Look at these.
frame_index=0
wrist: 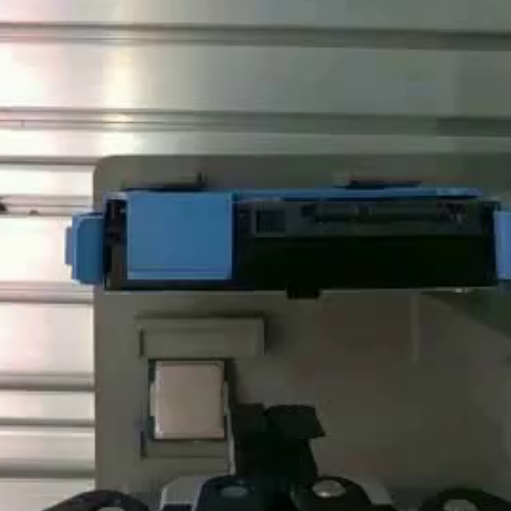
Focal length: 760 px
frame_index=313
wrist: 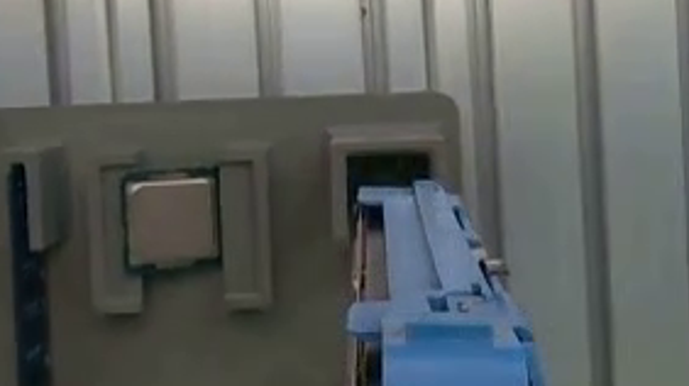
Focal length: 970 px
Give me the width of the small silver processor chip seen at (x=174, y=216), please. around 0.033 meters
